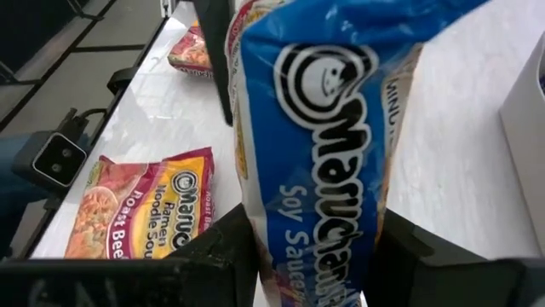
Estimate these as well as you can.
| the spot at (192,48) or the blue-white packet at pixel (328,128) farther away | The spot at (192,48) |
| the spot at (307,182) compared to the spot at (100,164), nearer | The spot at (307,182) |
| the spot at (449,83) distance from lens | 29.7 cm |
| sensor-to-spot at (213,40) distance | 9.7 cm |
